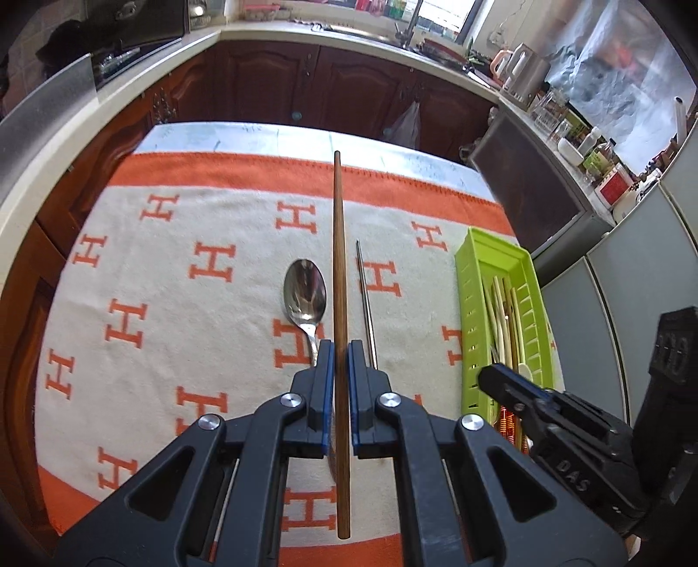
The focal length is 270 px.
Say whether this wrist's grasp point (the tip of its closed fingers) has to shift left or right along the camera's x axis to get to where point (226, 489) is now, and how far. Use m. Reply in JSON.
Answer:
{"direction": "left", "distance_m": 0.033}

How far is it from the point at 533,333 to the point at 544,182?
2.170 feet

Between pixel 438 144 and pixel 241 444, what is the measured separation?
1209 millimetres

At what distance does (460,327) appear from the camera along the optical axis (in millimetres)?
280

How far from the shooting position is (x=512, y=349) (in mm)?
263

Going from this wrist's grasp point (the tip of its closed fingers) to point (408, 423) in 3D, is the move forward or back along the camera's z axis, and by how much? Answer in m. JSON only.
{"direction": "back", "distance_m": 0.064}

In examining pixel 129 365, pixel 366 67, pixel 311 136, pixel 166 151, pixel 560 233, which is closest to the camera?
pixel 129 365

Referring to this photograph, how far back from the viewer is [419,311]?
0.278 metres

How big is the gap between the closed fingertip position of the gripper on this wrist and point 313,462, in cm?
13.1

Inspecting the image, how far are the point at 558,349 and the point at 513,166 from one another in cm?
64.2

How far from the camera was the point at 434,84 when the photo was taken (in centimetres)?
77.1

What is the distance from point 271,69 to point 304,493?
1.050m

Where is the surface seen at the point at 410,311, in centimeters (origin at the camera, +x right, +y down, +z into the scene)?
(7.2, 3.9, 27.6)

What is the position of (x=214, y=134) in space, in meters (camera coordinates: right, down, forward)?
(-0.210, -0.230, 0.363)

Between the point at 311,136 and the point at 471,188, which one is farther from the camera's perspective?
the point at 471,188

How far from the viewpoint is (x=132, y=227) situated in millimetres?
242

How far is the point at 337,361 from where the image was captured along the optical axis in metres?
0.114

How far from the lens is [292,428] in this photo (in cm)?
7.1

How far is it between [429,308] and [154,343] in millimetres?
282

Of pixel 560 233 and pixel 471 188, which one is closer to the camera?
pixel 471 188

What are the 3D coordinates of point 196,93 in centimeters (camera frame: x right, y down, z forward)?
(-44.1, -55.0, 58.8)

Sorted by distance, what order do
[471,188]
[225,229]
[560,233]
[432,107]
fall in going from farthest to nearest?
[432,107] → [560,233] → [471,188] → [225,229]

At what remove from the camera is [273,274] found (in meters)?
0.260

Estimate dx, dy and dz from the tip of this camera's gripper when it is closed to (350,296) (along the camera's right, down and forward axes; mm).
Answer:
(9, -12, 138)

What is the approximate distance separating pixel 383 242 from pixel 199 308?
0.705 ft

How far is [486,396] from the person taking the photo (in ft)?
0.650

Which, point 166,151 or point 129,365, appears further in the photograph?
point 166,151
